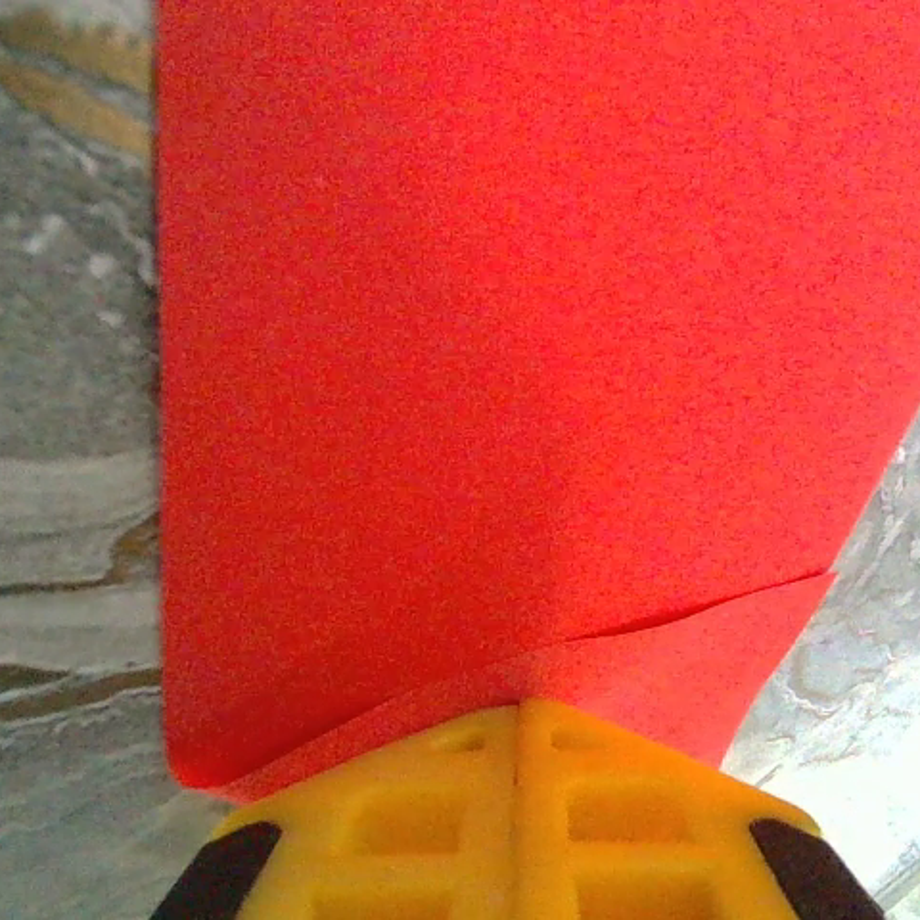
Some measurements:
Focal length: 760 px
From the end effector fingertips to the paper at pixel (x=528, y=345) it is 5.4 cm.
